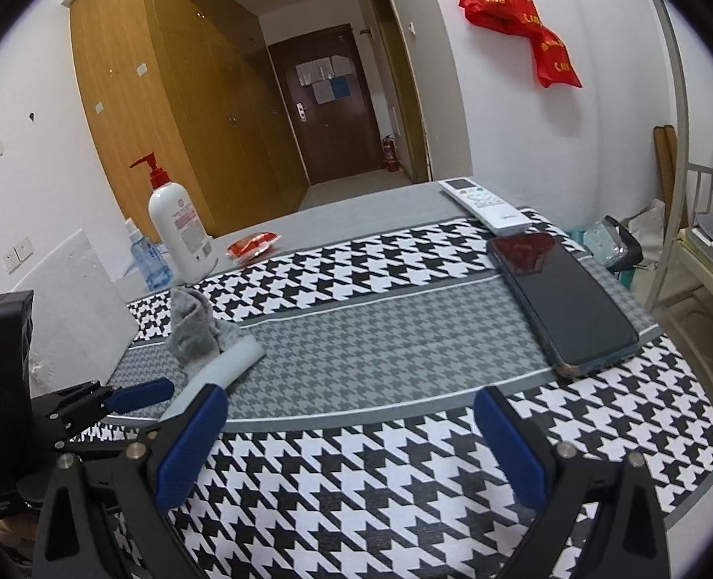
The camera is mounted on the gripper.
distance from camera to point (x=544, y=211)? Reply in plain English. The distance between the lens and point (x=544, y=211) is 1231 mm.
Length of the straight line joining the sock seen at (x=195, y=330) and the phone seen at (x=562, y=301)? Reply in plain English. distance from the sock seen at (x=195, y=330) to the phone seen at (x=562, y=301) is roughly 280 mm
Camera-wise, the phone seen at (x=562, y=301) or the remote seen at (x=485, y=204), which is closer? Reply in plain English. Measured from the camera, the closer of the phone seen at (x=562, y=301) and the remote seen at (x=485, y=204) is the phone.
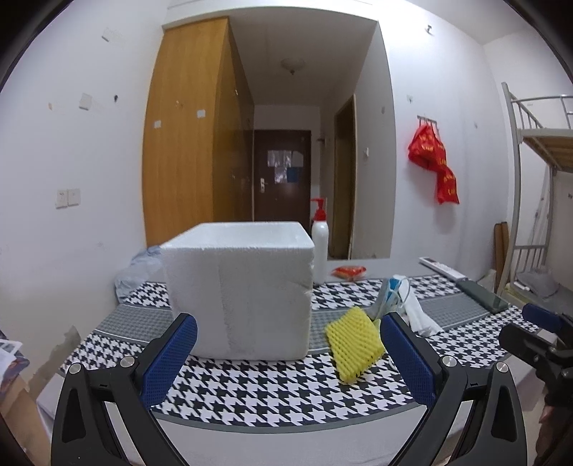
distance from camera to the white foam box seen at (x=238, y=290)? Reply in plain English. The distance between the lens and the white foam box seen at (x=238, y=290) is 240 mm.
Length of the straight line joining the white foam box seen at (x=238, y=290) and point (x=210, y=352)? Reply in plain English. distance from the white foam box seen at (x=238, y=290) to point (x=210, y=352) is roughly 109 mm
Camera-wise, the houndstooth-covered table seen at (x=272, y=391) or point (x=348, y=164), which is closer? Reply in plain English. Measured from the camera, the closer of the houndstooth-covered table seen at (x=272, y=391) and point (x=348, y=164) is the houndstooth-covered table seen at (x=272, y=391).
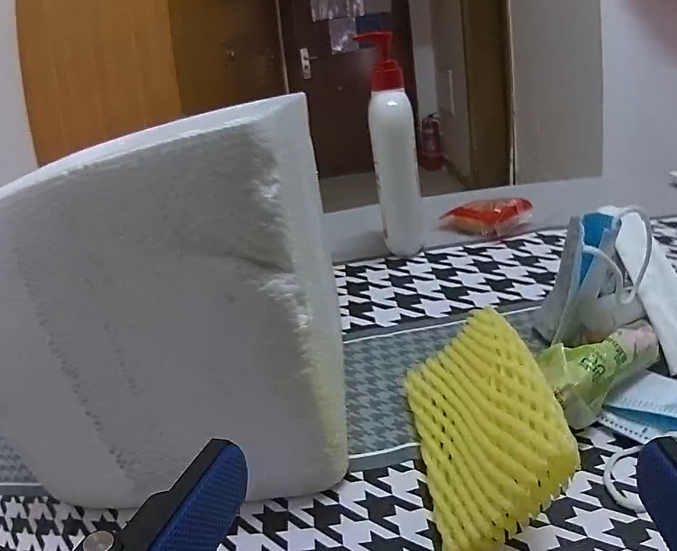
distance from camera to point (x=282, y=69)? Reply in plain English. The distance between the lens and point (x=282, y=69) is 3511 mm.
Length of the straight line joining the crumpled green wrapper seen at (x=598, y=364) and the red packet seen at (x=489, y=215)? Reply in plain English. distance from the crumpled green wrapper seen at (x=598, y=364) to the red packet seen at (x=489, y=215) is roughly 265 mm
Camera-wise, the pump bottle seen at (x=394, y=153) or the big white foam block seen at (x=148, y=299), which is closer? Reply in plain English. Measured from the camera, the closer of the pump bottle seen at (x=394, y=153) and the big white foam block seen at (x=148, y=299) is the big white foam block.
